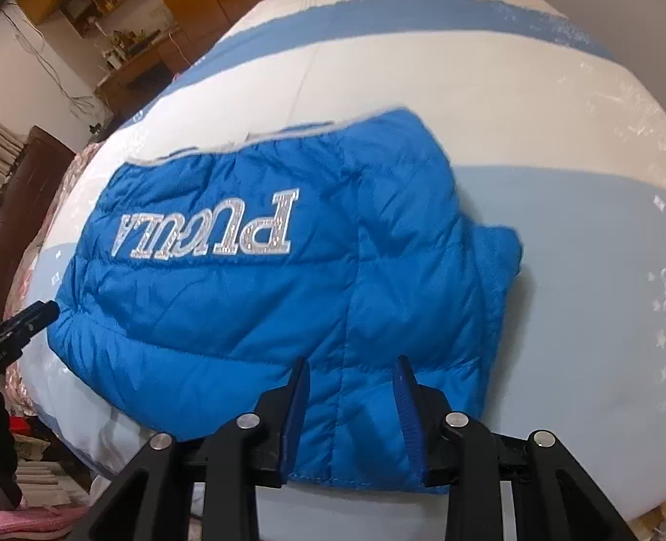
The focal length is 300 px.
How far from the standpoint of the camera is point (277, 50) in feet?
1.430

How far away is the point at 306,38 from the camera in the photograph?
433 mm

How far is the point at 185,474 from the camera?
6.1 centimetres

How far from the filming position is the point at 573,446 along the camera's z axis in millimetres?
124

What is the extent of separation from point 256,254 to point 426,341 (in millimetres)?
114

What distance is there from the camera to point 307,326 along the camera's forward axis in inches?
6.32

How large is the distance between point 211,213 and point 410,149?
0.499 feet

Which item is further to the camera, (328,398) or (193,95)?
(193,95)

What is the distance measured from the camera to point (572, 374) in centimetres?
14.5

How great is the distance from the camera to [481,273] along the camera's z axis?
154 millimetres

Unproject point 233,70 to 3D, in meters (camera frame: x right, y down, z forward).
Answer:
(-0.191, -0.377, 0.447)

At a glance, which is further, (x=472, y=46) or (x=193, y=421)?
(x=472, y=46)

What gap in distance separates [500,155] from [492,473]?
261 millimetres

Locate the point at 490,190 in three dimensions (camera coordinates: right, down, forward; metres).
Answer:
(0.129, -0.068, 0.216)

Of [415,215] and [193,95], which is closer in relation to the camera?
[415,215]

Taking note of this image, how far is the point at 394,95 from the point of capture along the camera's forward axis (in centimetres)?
29.3

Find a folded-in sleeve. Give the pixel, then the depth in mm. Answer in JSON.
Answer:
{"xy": [496, 268], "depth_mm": 154}

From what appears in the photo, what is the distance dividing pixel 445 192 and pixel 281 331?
0.415ft
